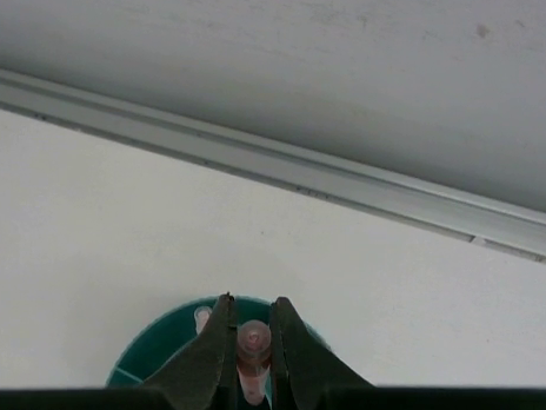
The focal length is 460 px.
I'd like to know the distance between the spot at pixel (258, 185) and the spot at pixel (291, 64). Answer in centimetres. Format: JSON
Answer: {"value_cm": 10.7}
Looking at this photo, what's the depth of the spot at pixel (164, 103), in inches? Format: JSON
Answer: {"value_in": 19.7}
